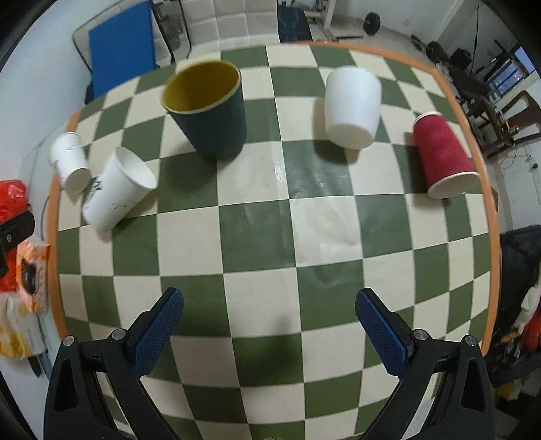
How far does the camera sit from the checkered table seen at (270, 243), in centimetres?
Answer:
Approx. 20.6 centimetres.
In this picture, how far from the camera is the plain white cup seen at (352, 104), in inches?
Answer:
Approx. 6.7 inches.
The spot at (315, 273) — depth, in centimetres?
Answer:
Approx. 20.3 centimetres.
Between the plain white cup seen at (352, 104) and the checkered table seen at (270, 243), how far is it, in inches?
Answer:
Approx. 6.5 inches.
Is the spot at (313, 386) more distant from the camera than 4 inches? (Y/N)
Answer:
Y.
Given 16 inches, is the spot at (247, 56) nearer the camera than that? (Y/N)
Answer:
Y.
